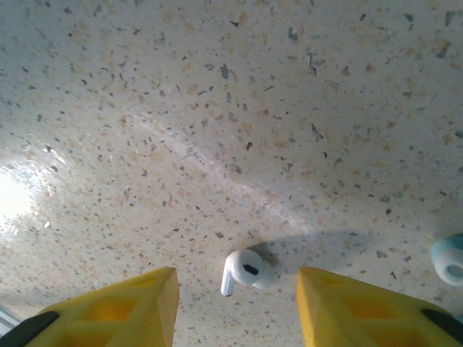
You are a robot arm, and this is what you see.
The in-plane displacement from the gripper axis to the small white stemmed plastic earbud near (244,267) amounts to 0.4 centimeters to the right and 2.4 centimeters down.
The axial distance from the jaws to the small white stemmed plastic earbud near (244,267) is 3.1 centimeters.
